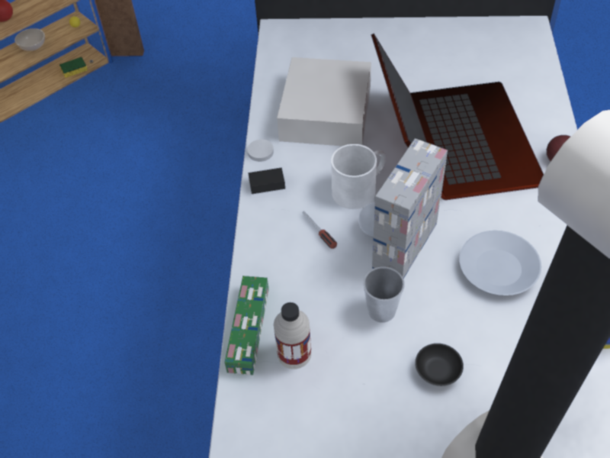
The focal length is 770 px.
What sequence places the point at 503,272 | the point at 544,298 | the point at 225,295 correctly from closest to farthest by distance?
the point at 544,298, the point at 503,272, the point at 225,295

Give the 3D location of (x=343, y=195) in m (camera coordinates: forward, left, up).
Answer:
(1.565, -0.078, 0.067)

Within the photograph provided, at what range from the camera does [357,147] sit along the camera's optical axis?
157.2 centimetres

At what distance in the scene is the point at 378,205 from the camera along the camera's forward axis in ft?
4.407

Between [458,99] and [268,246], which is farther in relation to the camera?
[458,99]

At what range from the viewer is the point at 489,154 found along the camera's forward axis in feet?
5.421

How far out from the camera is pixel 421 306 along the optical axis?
4.709 ft

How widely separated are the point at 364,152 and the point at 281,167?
182 mm

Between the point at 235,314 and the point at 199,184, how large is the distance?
120.9 cm

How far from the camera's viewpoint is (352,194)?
5.095 ft

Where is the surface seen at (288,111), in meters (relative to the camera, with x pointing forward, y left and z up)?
(1.677, 0.036, 0.255)

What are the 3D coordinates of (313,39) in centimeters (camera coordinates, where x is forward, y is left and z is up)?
(194.4, -2.2, 47.6)

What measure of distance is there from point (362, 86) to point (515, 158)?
1.206 ft

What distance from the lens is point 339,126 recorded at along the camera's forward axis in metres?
1.657

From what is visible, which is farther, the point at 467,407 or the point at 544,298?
the point at 467,407

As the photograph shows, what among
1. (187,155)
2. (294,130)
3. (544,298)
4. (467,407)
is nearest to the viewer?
(544,298)

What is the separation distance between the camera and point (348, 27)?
6.459 ft

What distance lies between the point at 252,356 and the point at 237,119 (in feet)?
4.998

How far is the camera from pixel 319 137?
1691mm

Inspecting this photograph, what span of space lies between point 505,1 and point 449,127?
45.0cm

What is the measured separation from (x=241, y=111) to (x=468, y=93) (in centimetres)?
115.3

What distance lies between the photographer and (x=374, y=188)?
5.196 feet

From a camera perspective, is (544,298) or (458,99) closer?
(544,298)
